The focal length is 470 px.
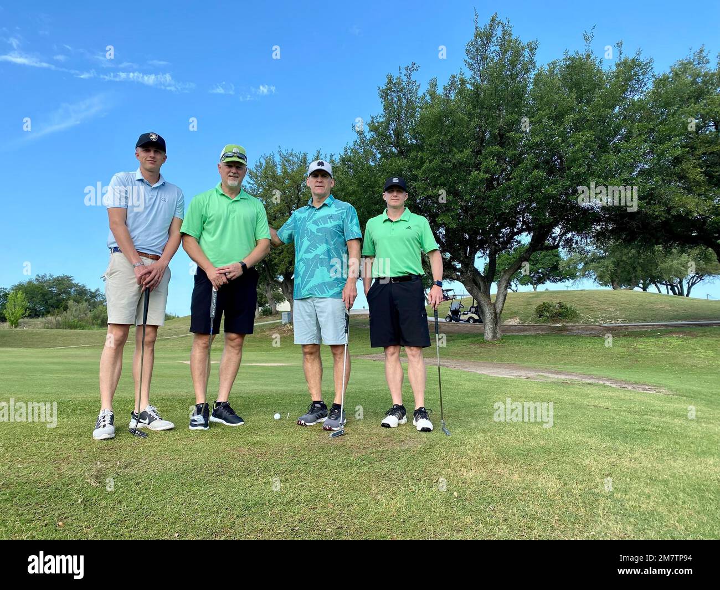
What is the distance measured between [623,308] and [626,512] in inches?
2020

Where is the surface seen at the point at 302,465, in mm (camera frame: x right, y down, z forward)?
(-453, 1331, 3660)

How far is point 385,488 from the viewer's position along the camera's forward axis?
331 centimetres

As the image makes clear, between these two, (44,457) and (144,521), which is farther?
(44,457)

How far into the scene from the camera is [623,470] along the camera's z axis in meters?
3.92

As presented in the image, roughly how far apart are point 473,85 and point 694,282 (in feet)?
214

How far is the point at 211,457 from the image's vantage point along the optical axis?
377 cm

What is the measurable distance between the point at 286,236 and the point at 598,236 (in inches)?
1125

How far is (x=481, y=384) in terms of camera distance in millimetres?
9727

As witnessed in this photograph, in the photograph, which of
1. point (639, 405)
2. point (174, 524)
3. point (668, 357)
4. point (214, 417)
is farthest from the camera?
point (668, 357)

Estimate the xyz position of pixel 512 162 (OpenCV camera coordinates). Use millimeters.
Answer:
(8007, -6975, 24531)

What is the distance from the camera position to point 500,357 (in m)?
24.2

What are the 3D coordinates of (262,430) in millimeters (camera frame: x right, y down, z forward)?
(-973, 1350, 4652)

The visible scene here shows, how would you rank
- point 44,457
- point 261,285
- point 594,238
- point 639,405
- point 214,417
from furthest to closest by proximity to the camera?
point 261,285 → point 594,238 → point 639,405 → point 214,417 → point 44,457

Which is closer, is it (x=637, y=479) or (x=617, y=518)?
(x=617, y=518)

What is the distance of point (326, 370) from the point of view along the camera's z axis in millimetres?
13195

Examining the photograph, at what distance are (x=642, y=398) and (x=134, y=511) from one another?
8962 mm

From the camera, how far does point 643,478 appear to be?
377cm

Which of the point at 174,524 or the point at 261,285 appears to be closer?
the point at 174,524

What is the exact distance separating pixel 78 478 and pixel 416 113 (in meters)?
26.3

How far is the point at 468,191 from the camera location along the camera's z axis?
23.3 meters

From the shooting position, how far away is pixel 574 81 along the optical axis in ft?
82.6

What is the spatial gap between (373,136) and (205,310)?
2431 centimetres
